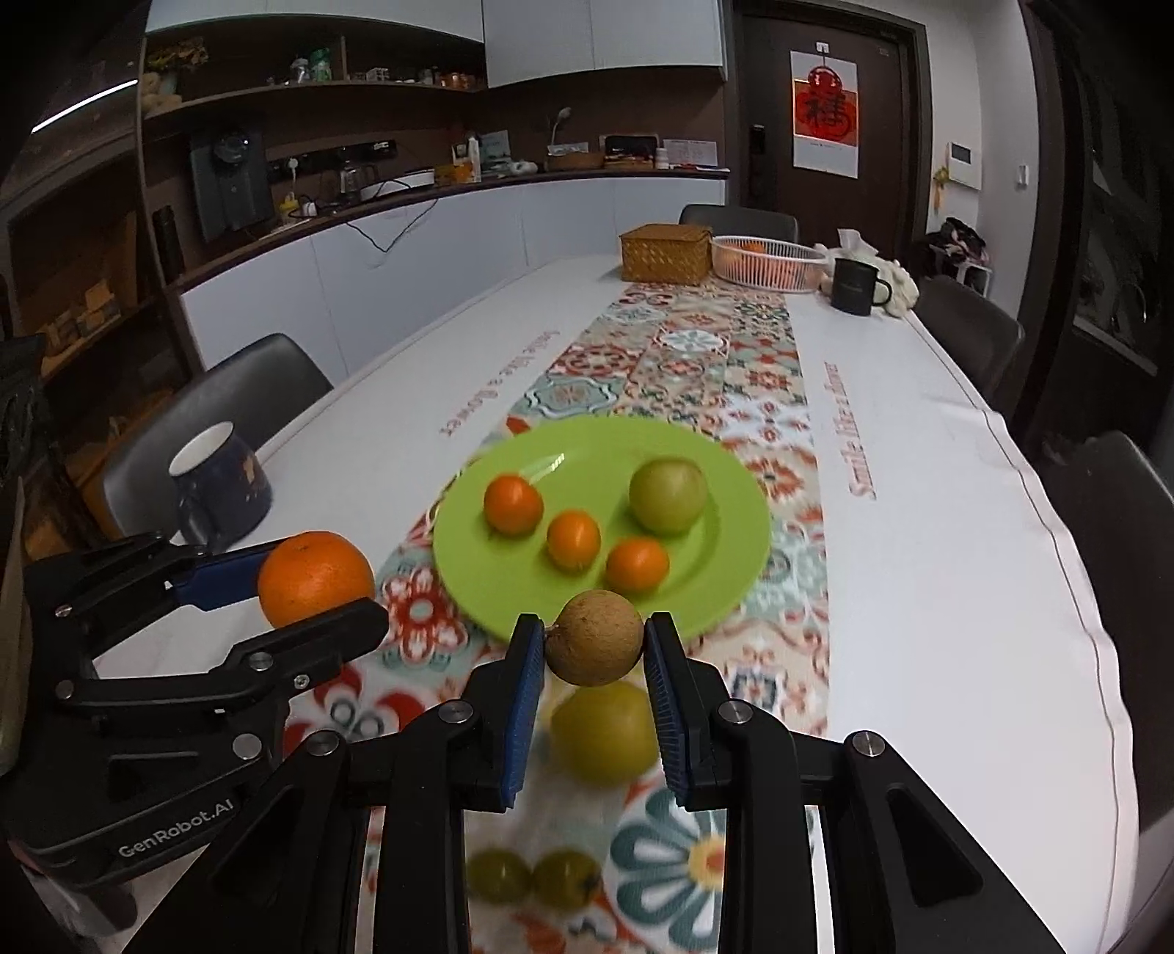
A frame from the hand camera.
> Distance of the yellow-green fruit at (604, 731) from the lens?
16.2 centimetres
> is the small brown round fruit at (595, 637) over 5 centimetres wide
Yes or no?
no
> Given the plate and the small brown round fruit at (595, 637), return the one farther from the camera.
the plate
